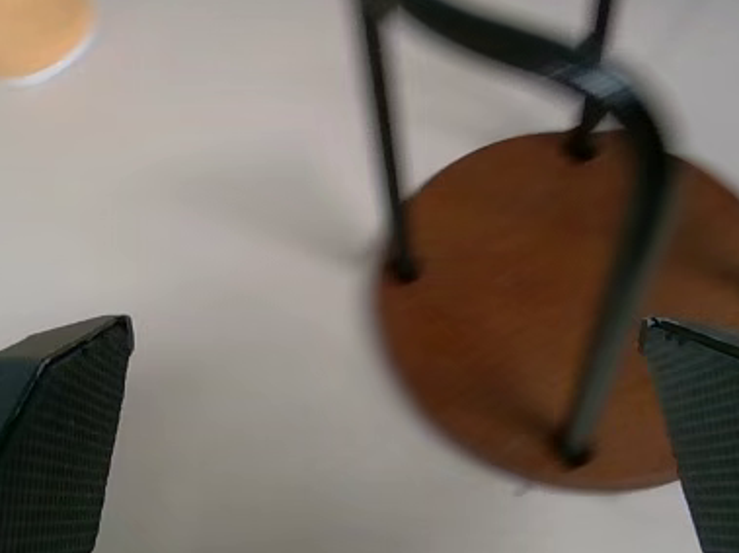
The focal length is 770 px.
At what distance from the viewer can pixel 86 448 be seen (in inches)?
3.29

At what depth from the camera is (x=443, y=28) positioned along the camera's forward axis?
0.336 feet

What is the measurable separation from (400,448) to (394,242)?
5.4 cm

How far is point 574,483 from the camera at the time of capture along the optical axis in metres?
0.18

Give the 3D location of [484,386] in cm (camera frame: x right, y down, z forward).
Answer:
(2.9, 2.8, 20.1)

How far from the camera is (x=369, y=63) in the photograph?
0.481ft

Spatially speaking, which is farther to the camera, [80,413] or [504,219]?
[504,219]

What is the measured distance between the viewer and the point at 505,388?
199mm

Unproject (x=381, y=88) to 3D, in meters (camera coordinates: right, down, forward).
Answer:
(0.002, -0.037, 0.153)

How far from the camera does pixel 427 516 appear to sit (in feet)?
0.62

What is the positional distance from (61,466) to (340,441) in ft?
0.42

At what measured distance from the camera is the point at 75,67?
29.3 centimetres

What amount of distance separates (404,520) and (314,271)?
0.08m

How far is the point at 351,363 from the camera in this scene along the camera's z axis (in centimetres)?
21.2

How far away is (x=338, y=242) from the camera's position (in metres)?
0.23

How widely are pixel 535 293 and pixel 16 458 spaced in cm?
16.5

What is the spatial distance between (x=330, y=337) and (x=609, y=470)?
80 millimetres

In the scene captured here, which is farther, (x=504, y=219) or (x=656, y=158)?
(x=504, y=219)

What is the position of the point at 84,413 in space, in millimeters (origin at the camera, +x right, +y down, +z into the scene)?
(-32, 15, 83)

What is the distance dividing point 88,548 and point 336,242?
15.6 cm
